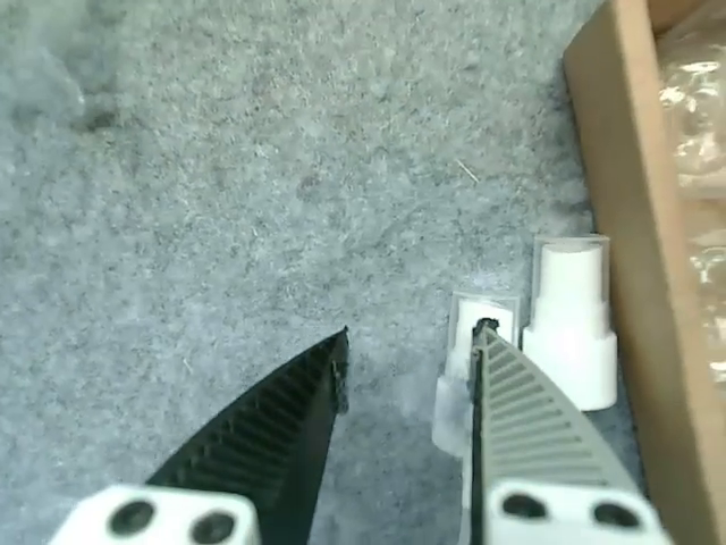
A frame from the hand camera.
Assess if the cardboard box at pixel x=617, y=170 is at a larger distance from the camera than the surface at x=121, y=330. no
